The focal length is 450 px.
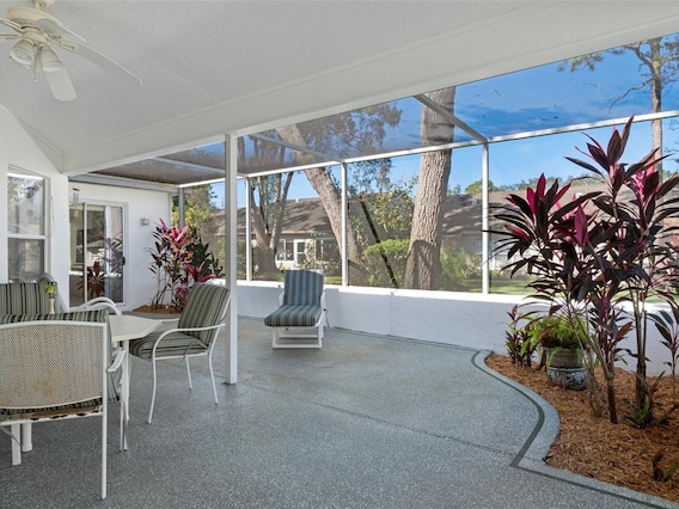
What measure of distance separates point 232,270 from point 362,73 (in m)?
2.12

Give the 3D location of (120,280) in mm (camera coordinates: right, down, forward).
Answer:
(-4313, 504, 8721)

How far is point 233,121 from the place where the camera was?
417cm

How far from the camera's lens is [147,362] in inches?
196

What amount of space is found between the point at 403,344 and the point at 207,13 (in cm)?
436

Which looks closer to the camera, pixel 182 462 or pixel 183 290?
pixel 182 462

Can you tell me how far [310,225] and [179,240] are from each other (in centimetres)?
267

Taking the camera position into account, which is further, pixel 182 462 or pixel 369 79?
pixel 369 79

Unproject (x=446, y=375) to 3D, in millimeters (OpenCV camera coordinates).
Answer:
(1062, 1206, 4481)

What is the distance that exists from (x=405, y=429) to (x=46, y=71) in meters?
3.33

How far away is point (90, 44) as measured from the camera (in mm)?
3486

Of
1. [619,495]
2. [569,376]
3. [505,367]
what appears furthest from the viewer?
[505,367]

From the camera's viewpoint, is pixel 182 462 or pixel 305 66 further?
pixel 305 66

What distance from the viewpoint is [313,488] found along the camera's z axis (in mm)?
2373

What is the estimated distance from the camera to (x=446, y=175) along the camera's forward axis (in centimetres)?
646

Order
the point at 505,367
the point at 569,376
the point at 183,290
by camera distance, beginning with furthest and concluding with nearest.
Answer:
the point at 183,290 → the point at 505,367 → the point at 569,376

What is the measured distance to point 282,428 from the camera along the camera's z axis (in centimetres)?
315

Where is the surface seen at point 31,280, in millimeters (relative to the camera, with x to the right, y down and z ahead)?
(-3852, 321, 5527)

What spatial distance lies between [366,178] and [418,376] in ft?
12.1

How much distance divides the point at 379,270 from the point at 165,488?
17.0ft

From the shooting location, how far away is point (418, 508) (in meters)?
2.20

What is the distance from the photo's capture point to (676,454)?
2734 mm

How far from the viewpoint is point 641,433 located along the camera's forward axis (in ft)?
9.82
